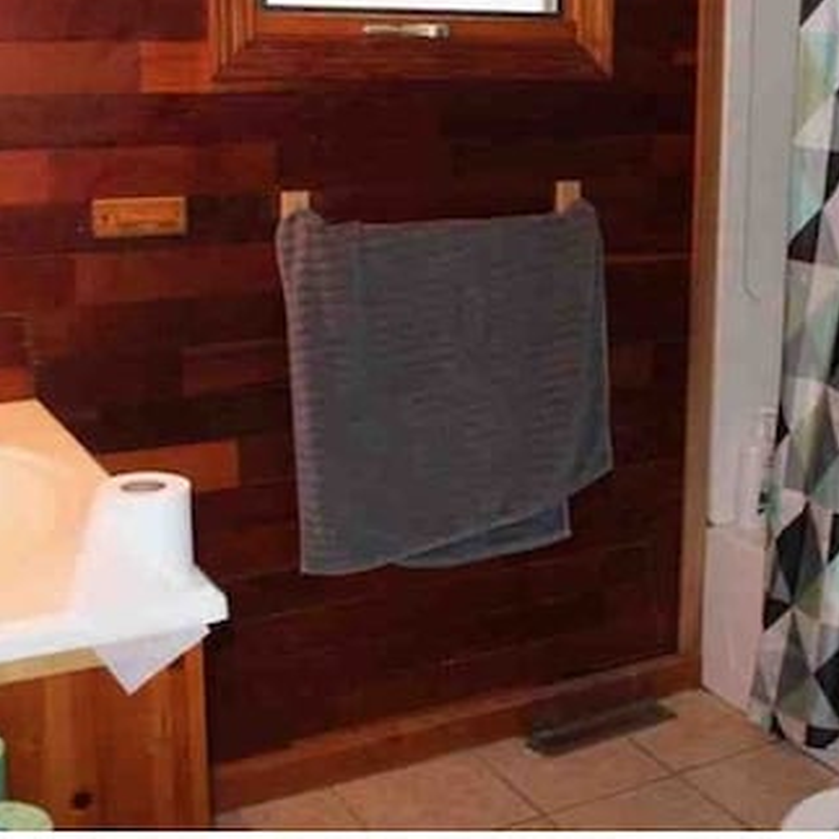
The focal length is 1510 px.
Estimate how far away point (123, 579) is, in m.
1.627
